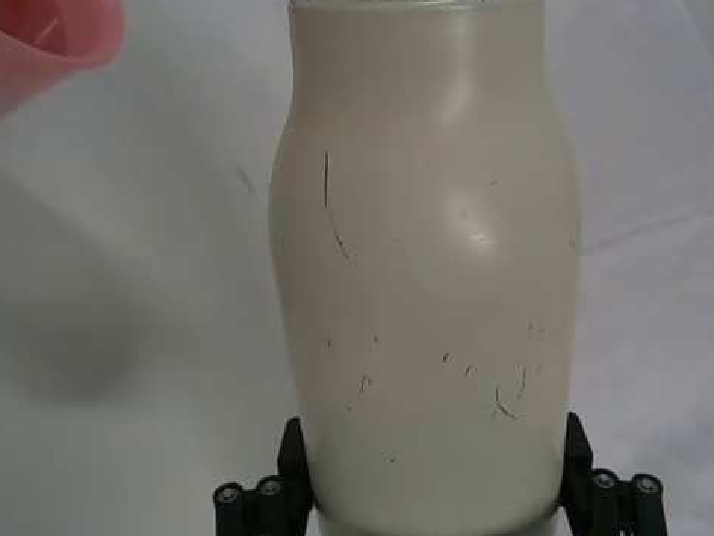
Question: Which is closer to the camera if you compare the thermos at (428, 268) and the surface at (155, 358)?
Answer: the thermos at (428, 268)

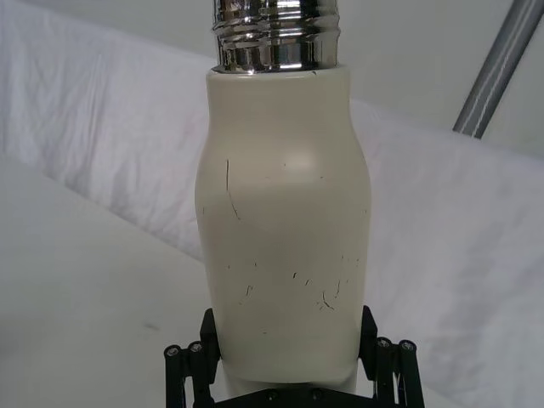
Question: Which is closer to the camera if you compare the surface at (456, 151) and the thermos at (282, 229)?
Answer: the thermos at (282, 229)

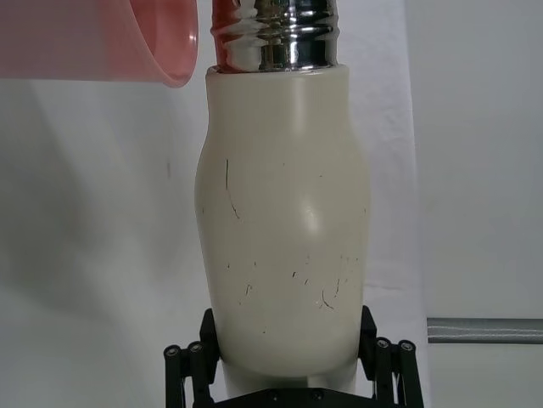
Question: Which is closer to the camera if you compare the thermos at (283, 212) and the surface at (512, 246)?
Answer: the thermos at (283, 212)

